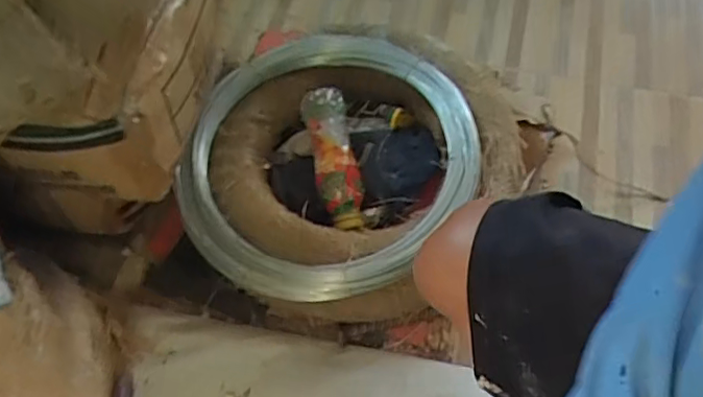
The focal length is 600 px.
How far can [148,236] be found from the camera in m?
0.83

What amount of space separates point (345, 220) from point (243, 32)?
0.39 m

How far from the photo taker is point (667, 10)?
1.02 m

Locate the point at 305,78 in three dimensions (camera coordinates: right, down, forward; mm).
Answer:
(-63, -163, 824)

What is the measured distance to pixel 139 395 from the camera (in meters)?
0.68

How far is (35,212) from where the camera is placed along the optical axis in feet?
2.41

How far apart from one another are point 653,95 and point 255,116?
2.031 ft

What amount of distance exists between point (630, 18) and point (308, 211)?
0.66 meters

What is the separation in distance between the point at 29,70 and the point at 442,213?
43.9 centimetres

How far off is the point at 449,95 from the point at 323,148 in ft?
0.55

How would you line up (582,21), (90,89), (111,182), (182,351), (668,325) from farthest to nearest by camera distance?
(582,21) > (182,351) > (111,182) > (90,89) > (668,325)

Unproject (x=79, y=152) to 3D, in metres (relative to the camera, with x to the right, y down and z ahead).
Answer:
(-0.266, -0.045, 0.592)

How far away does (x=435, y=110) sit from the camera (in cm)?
79.9

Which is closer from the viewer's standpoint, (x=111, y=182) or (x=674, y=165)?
(x=111, y=182)

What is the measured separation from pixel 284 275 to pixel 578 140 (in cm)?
47.4

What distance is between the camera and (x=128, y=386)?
67.5 centimetres

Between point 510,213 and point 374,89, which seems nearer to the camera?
point 510,213

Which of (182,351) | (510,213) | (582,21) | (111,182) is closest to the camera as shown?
(510,213)

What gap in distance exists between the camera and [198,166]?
0.73m

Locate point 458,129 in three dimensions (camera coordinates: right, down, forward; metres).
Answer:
(0.135, -0.088, 0.764)

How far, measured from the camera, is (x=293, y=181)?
0.79 metres

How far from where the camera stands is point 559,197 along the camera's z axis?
50.7cm

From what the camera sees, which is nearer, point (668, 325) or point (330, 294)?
point (668, 325)
